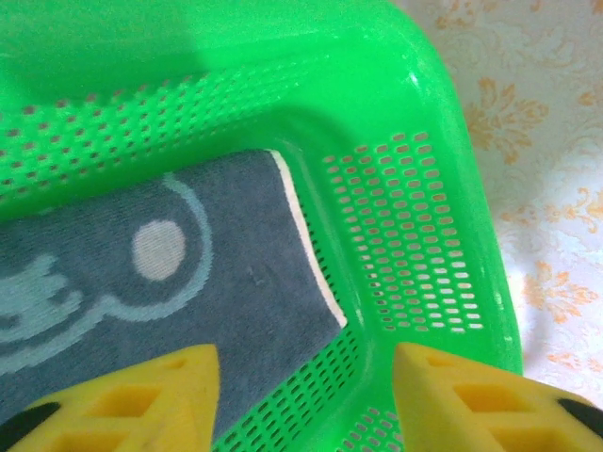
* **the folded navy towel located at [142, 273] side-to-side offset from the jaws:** 7.3 centimetres left.
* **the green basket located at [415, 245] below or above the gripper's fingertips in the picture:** Above.
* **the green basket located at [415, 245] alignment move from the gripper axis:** 6.5 centimetres right, 3.6 centimetres down.
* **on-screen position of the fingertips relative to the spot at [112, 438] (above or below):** Above.
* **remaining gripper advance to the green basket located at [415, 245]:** 12.4 centimetres.
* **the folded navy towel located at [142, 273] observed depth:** 16.4 centimetres.
